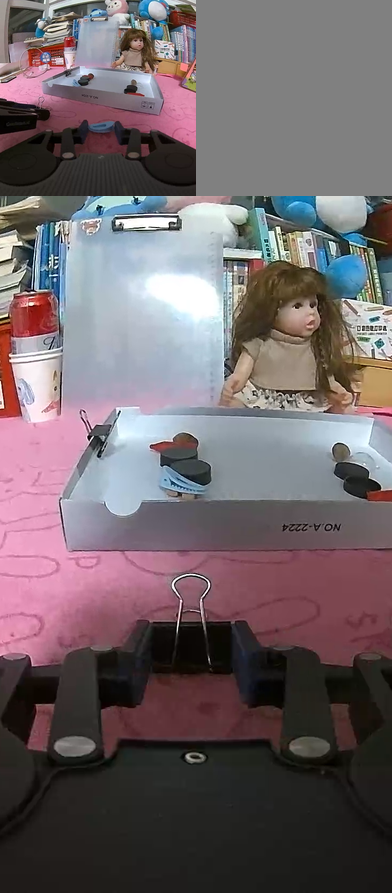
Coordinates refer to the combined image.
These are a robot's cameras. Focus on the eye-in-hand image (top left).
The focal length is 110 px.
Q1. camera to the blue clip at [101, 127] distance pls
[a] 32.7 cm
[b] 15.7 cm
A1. b

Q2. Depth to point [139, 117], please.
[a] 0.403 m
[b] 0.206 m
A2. b

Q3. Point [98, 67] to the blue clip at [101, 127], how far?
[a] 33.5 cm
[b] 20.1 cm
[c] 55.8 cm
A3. a

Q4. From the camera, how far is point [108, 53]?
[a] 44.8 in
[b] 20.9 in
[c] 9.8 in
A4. b

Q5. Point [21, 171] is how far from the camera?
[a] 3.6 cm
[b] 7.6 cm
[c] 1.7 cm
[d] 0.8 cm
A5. a

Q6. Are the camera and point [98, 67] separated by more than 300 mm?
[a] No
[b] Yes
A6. b

